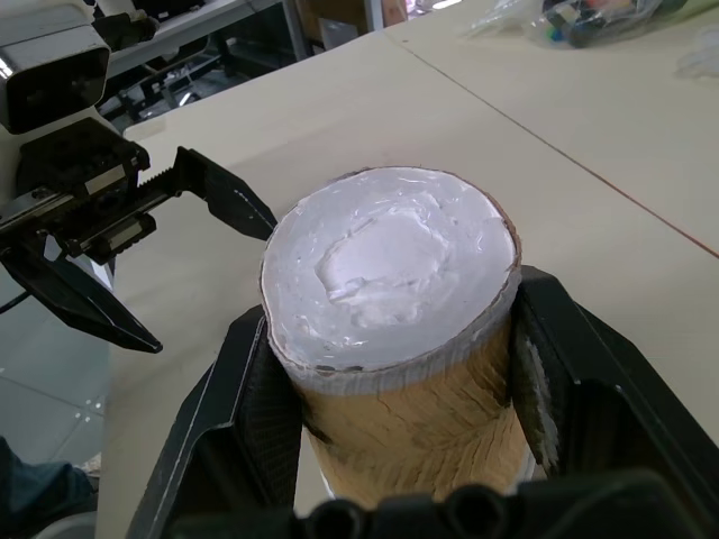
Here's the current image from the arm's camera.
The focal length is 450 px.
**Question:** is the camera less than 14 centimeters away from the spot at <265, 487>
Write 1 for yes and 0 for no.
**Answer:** 1

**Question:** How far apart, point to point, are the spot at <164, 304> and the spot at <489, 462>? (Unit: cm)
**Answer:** 28 centimeters

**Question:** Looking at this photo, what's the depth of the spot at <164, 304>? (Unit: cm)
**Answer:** 31 centimeters

